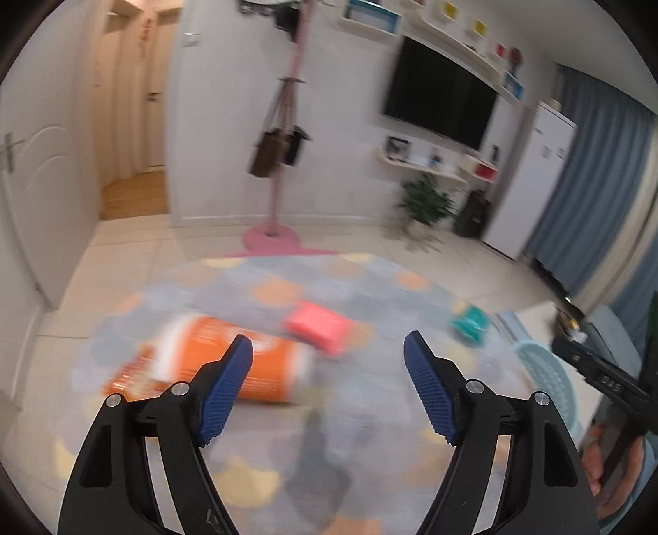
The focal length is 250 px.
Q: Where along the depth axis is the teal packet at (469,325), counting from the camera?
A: Approximately 276 millimeters.
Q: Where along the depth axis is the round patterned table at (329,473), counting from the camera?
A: Approximately 154 millimeters.
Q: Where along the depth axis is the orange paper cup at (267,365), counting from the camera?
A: Approximately 166 millimeters.
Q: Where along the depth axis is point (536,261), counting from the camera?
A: Approximately 2112 millimeters.
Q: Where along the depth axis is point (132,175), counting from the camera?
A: Approximately 2022 millimeters.
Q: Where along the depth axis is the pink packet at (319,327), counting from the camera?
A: Approximately 239 millimeters.
